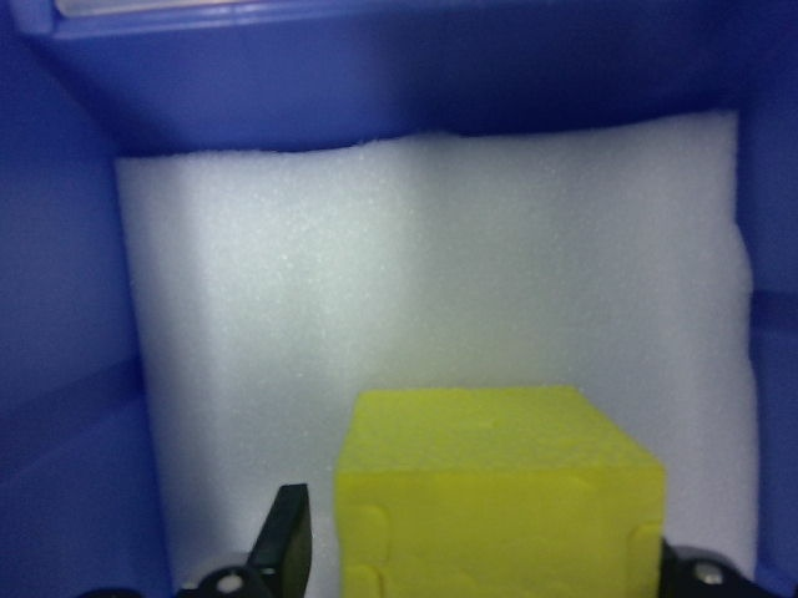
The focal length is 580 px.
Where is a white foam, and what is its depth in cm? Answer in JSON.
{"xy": [303, 280], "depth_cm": 18.9}
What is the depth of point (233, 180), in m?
0.185
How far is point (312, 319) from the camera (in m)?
0.191
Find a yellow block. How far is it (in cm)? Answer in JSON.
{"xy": [486, 492], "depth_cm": 12.8}
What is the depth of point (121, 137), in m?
0.175
